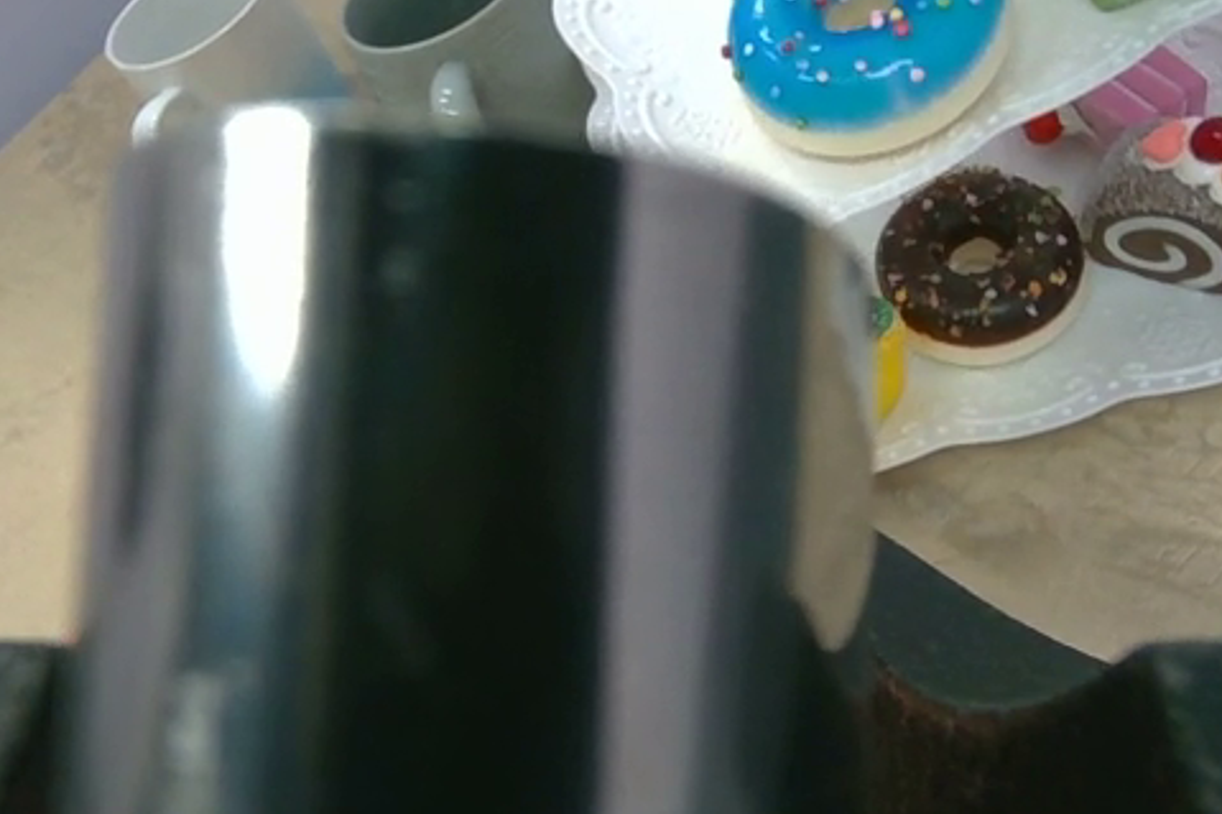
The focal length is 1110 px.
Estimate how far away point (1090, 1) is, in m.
0.258
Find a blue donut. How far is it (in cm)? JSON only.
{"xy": [827, 80], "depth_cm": 24.5}
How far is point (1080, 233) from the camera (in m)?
0.343
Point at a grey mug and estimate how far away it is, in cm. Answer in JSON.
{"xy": [460, 54], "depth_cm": 43.7}
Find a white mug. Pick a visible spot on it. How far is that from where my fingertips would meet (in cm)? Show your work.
Where the fingertips would meet: pixel (631, 448), depth ≈ 15.0 cm
White mug: pixel (213, 49), depth ≈ 48.9 cm
Ahead = object depth - fingertip depth = 48.9 - 15.0 = 33.9 cm
Right of the fingertips ≈ -18.9 cm
Down from the fingertips ≈ -14.2 cm
Straight-line distance = √(ahead² + right² + down²) = √(33.9² + (-18.9)² + (-14.2)²) = 41.3 cm
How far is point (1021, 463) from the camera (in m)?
0.342
